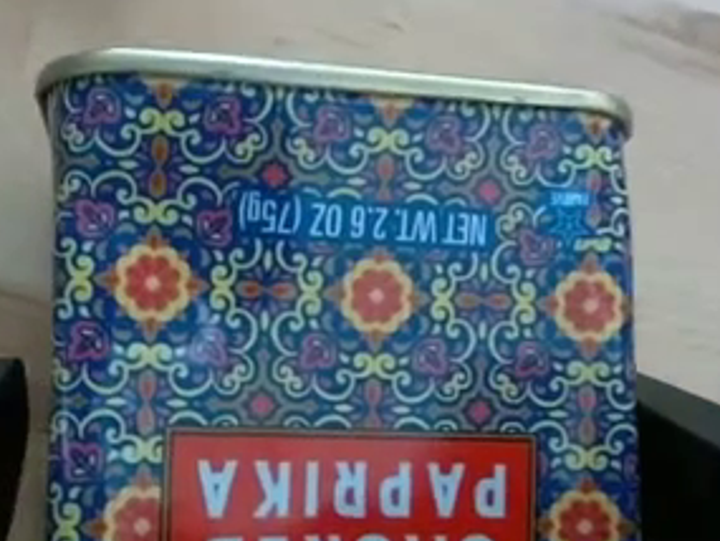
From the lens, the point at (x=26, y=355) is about 0.117 m away.
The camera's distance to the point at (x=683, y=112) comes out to 0.154 m.
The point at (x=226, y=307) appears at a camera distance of 0.080 m.
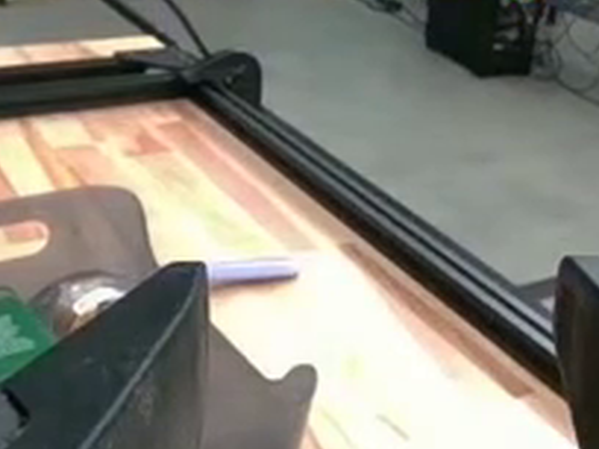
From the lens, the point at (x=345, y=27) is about 4.056 m away.
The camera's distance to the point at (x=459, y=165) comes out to 2.866 m.
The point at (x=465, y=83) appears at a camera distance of 3.522 m.
